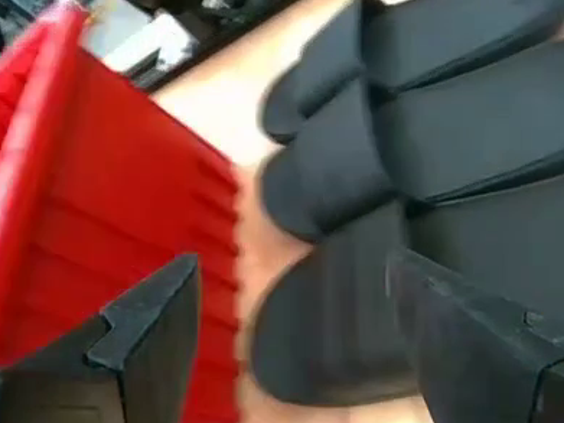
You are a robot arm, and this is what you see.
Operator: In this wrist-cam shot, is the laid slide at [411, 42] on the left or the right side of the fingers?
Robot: Right.
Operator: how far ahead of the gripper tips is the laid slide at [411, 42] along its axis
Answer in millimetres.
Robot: 256 millimetres.
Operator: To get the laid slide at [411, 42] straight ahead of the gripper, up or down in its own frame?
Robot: Up.
